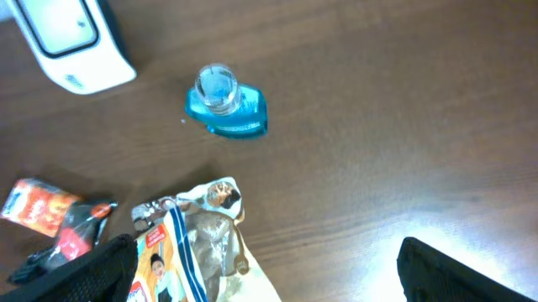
**In which direction, rightward or leftward from the camera, would a sideways sweep of the packet near x=38, y=202 bring it into contact with the blue mouthwash bottle near x=224, y=104? Format: JSON**
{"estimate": "rightward"}

**If a cord tied at the lens exactly reached the packet near x=38, y=202, would it be too short for the blue mouthwash bottle near x=224, y=104? Format: JSON**
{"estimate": "no"}

**If the goal is to get the packet near x=38, y=202 farther from the photo's vertical midline, should I tap its right or left side? Format: JSON**
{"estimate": "right"}

